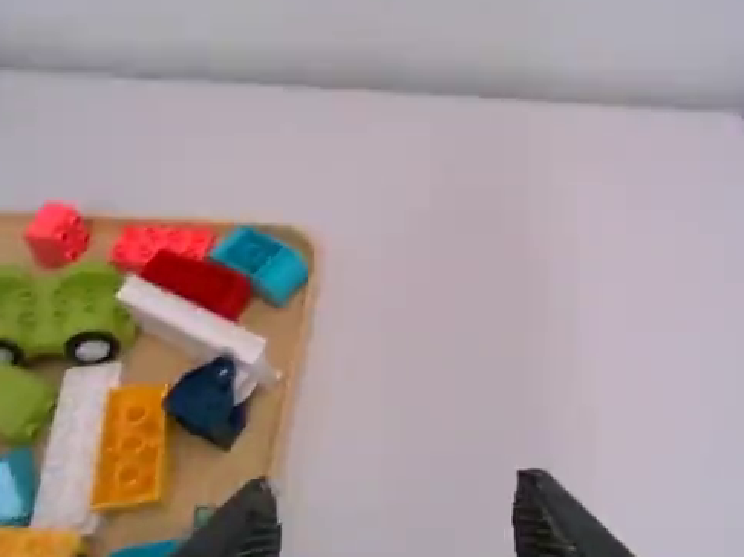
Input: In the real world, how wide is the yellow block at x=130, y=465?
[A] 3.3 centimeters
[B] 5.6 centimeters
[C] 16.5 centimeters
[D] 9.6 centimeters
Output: A
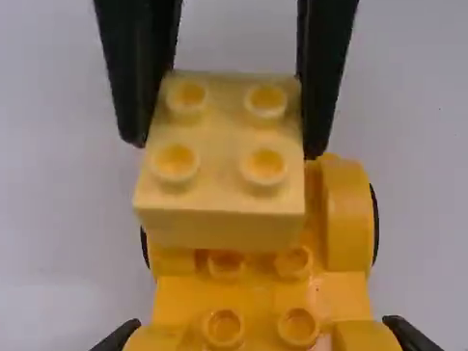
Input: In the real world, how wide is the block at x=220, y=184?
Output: 3.2 centimeters
